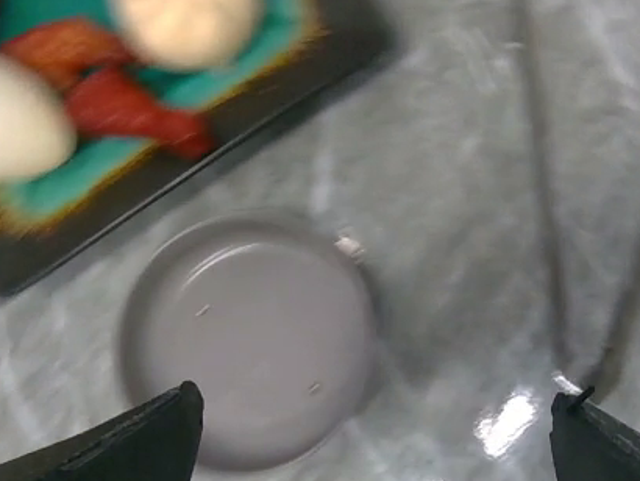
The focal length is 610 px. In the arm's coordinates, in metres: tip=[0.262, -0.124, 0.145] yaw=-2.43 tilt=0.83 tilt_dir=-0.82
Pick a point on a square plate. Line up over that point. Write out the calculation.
Square plate: pixel (323, 32)
Spot straight below the gripper: (401, 354)
Offset right in the picture ~ -0.032 m
Offset up in the picture ~ 0.137 m
Picture right, in the arm's axes = (cos(yaw), sin(yaw)) = (cos(-2.43), sin(-2.43)) = (-0.757, -0.653)
Picture up, in the arm's axes = (-sin(yaw), cos(yaw)) = (0.653, -0.757)
Move = offset right * picture right + offset up * picture up = -0.032 * (-0.757, -0.653) + 0.137 * (0.653, -0.757) = (0.114, -0.083) m
New position = tip + move = (0.262, -0.124) + (0.114, -0.083) = (0.376, -0.207) m
Length of the move = sqrt(0.114**2 + (-0.083)**2) = 0.141 m
Lined up already (within 0.02 m)? 0.141 >= 0.02, so no
